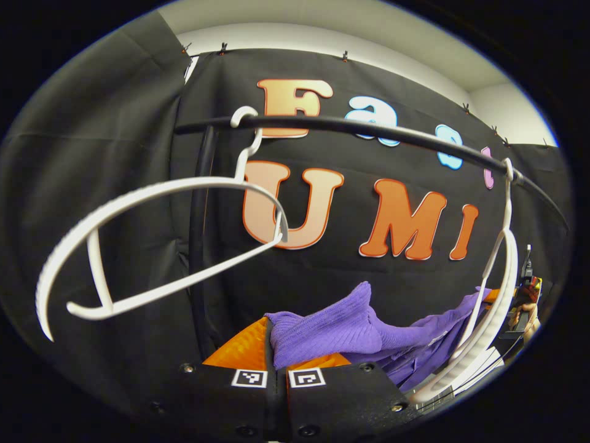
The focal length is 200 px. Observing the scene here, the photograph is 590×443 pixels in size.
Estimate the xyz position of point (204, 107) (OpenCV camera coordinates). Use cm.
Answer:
(-31.8, -47.4, 54.8)

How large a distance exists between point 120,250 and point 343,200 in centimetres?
68.6

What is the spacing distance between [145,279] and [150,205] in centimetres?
25.9

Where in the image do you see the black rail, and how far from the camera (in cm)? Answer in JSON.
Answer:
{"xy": [376, 129], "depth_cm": 15.2}

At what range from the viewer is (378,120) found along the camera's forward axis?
0.589 m

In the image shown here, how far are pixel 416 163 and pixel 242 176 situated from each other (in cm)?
68.5

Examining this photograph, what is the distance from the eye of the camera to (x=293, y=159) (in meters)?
0.591

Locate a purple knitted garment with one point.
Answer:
(339, 332)

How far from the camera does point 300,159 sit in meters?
0.592

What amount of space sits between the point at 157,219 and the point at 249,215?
0.990 ft

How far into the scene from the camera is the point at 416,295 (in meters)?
0.674

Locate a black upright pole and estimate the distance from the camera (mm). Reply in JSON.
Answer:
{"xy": [198, 246], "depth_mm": 199}

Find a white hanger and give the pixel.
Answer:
(499, 295)

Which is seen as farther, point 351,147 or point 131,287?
point 351,147

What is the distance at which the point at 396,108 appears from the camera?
1.912ft

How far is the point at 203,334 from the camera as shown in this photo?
209 millimetres

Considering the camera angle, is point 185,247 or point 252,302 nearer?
point 185,247

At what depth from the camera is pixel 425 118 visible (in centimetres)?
58.6

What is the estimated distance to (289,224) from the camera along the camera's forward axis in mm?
628

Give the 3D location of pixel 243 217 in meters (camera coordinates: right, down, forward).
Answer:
(-0.174, -0.015, 0.644)

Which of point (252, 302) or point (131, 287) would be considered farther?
point (252, 302)
